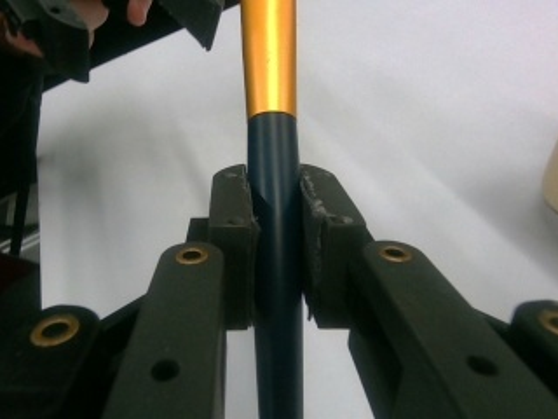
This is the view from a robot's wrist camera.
How far back from the lens is the spot at pixel (347, 103) in cm?
31.2 centimeters.
Taking depth into account, what's the distance between the spot at pixel (396, 51) and the spot at pixel (347, 103) in cm?
8.0 centimeters.
What's the distance from my viewpoint to the spot at pixel (89, 215) in cm?
28.8 centimeters.
How far is the spot at pixel (60, 34) located from the spot at pixel (515, 164) in cm?
24.9 centimeters.
Find the real distance, not the image one, between the spot at pixel (7, 278) and the spot at pixel (89, 215). Give it in cm.
15.3 centimeters.
How much distance separates the camera from the spot at pixel (60, 34) in cm?
11.6 centimeters.
Going by depth from the camera, is the spot at pixel (7, 278) the nearer one relative to the spot at pixel (49, 302)?
No.
